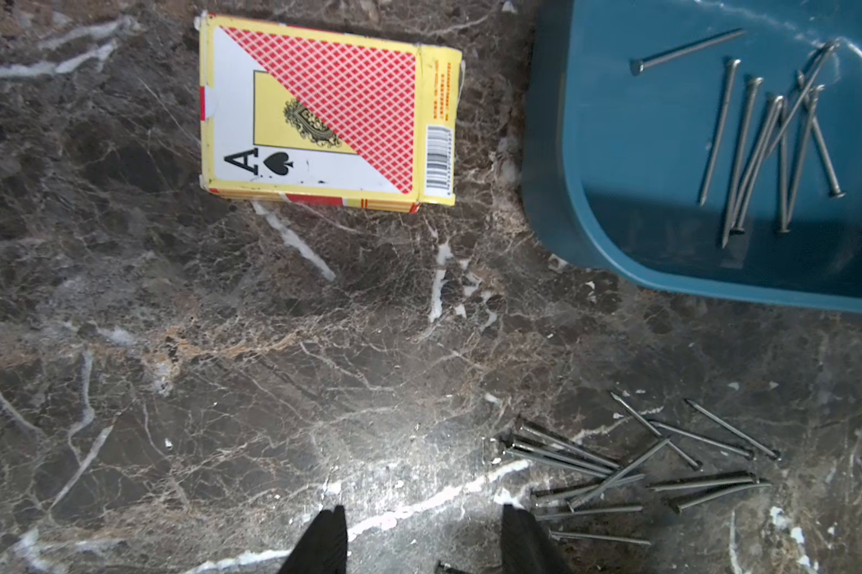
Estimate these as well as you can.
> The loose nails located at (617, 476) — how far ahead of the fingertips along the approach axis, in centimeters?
Still 9.0 centimeters.
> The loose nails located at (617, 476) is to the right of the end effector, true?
Yes
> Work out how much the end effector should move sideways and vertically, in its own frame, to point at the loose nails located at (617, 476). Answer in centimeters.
You'd move 11.2 centimeters right and 8.7 centimeters down.
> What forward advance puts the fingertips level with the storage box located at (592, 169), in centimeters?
It's 14.6 centimeters.
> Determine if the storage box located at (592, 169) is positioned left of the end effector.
No
